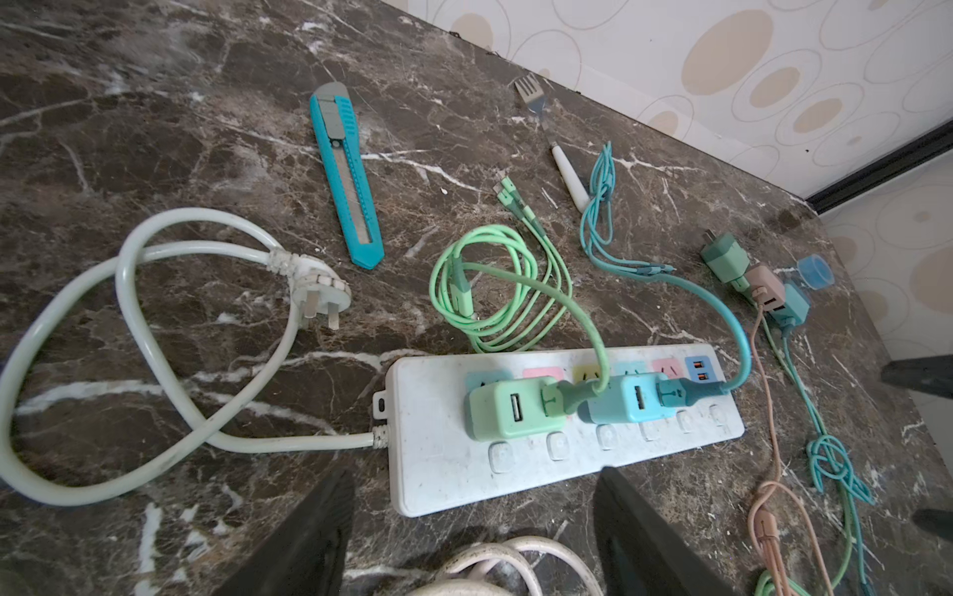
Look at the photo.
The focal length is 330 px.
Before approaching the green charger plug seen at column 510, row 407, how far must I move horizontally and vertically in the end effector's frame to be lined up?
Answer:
0.8in right / 1.2in down
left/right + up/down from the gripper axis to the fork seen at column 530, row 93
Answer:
2.9in right / 4.4in up
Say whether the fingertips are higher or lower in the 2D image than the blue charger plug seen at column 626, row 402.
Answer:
lower
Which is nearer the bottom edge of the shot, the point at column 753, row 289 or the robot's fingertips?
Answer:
the robot's fingertips
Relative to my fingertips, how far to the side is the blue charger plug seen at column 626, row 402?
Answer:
3.6in right
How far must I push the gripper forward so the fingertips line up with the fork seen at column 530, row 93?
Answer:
15.0in
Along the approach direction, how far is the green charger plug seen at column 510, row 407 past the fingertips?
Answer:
2.5in
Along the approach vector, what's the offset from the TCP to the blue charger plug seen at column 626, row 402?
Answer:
3.4in
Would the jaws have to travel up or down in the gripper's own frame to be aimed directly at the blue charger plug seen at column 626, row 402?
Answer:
down
